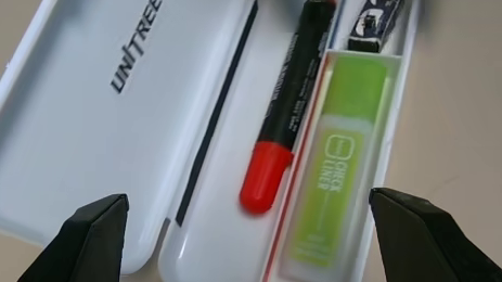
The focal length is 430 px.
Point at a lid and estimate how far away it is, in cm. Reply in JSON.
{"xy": [104, 110], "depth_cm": 17.7}
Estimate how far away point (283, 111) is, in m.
0.204
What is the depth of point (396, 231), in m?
0.106
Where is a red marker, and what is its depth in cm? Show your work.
Location: (273, 155)
Edge pixels: (271, 99), (304, 110)
Span in pixels = √((304 - 271)² + (110 - 99)²) = 35 px
True span ≈ 1.7 cm
Depth = focal length × true span / span in pixels = 430 × 1.7 / 35 = 20.9 cm
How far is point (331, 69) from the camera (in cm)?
21.1
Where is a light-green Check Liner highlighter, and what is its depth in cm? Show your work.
Location: (317, 245)
Edge pixels: (308, 163), (361, 175)
Span in pixels = √((361 - 308)² + (175 - 163)²) = 54 px
True span ≈ 2.4 cm
Depth = focal length × true span / span in pixels = 430 × 2.4 / 54 = 19.1 cm
